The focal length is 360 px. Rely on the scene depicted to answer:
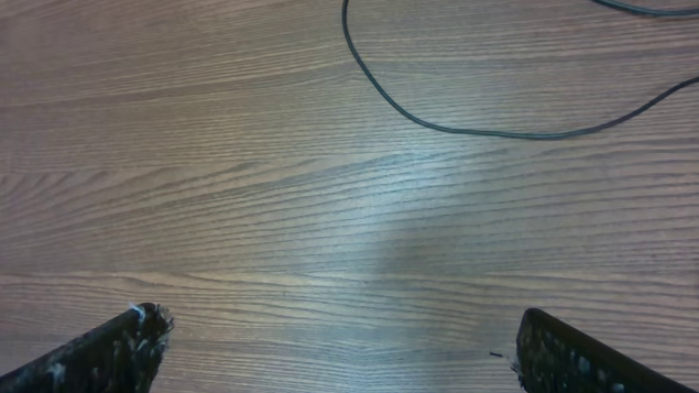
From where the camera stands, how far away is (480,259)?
1.125 feet

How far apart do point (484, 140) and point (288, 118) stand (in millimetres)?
203

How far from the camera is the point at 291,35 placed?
0.39 m

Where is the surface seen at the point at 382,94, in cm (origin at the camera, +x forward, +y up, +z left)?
(36.7, 10.5, -3.4)

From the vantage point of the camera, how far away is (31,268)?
0.43 m

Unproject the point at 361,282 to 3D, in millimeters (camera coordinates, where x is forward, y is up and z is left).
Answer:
(360, -86, -12)

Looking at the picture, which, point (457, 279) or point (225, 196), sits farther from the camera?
point (225, 196)

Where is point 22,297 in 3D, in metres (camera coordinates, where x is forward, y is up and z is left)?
(0.427, -0.123, 0.396)

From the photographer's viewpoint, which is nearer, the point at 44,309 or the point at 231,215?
the point at 231,215

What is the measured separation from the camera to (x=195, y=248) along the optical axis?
0.39 meters

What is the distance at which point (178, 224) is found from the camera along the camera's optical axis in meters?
0.40

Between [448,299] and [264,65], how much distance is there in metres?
0.31

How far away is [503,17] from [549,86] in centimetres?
8.3

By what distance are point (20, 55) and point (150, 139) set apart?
224 millimetres

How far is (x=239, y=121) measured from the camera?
393 mm

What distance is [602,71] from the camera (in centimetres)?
33.5

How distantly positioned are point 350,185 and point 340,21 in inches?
6.98

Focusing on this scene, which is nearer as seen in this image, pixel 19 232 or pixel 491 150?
pixel 491 150

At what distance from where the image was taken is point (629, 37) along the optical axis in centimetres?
33.2

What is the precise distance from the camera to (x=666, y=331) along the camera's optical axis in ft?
1.03

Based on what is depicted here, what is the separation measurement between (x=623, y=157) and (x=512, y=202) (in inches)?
4.18
